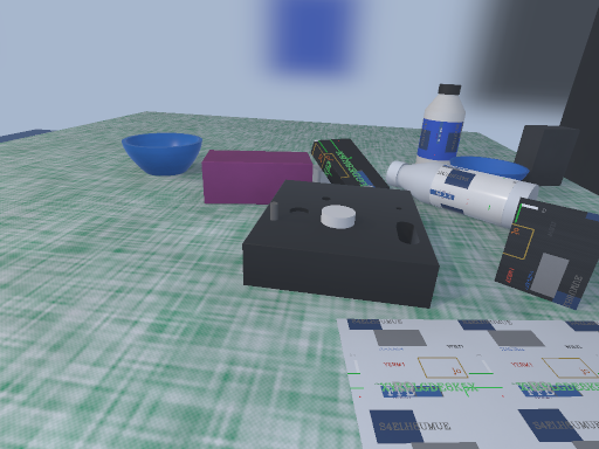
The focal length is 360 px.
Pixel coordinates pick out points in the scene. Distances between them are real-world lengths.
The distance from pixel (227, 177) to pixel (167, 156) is 11 centimetres.
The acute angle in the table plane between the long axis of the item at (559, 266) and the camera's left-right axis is 50°.
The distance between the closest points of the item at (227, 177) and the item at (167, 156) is 5 centimetres.
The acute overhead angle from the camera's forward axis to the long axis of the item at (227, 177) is 84°.
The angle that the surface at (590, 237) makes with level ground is 90°.
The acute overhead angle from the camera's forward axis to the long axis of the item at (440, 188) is 46°.
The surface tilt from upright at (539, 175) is 0°.
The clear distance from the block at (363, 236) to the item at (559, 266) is 5 centimetres.
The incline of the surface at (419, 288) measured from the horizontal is 90°.
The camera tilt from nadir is 66°.
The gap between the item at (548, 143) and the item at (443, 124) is 8 centimetres.
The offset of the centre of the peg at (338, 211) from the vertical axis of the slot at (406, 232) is 5 centimetres.
